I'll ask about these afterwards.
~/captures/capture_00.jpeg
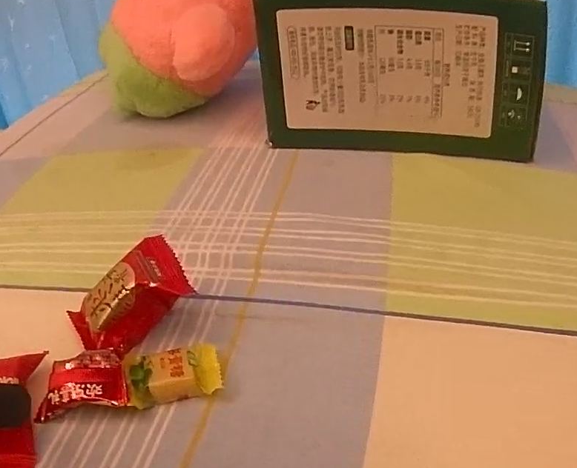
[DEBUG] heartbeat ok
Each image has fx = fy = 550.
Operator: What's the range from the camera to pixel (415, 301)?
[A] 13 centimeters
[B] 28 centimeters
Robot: B
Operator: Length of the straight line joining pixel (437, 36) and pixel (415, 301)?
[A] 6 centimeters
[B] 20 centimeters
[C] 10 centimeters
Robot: B
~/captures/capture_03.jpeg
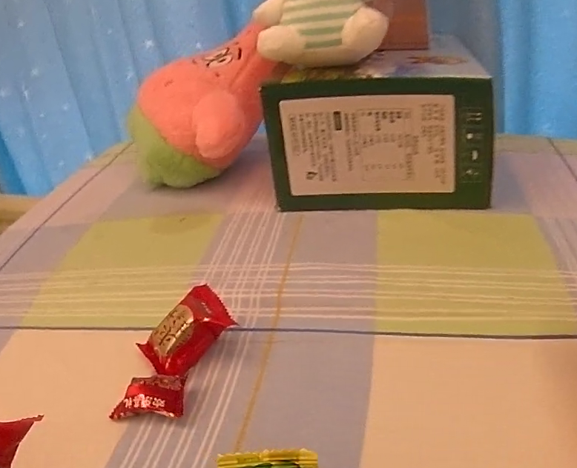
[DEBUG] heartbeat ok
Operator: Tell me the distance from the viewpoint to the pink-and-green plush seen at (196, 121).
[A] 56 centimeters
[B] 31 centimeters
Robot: A
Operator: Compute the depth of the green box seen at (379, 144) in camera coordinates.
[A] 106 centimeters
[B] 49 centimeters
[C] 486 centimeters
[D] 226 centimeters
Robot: B
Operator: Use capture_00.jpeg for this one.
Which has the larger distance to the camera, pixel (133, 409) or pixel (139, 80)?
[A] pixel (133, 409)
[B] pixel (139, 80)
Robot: B
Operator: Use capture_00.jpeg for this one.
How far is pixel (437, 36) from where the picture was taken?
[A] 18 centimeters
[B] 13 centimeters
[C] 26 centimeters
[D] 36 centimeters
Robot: D
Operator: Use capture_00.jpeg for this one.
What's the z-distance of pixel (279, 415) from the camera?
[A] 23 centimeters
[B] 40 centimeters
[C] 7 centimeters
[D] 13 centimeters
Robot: A
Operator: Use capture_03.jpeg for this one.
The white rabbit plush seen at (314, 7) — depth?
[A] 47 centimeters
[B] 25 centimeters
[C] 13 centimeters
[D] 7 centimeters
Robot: A
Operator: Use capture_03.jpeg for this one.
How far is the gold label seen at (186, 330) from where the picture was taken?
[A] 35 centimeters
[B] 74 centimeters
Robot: A
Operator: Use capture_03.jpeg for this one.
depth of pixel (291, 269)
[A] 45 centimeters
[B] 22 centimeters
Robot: A
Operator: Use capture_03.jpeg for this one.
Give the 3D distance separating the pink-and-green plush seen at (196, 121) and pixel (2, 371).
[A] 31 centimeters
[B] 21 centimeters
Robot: A
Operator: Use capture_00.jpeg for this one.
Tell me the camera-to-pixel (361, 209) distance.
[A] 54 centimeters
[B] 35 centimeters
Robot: B
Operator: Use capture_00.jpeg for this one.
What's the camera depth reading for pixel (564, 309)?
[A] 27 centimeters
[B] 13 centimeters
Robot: A
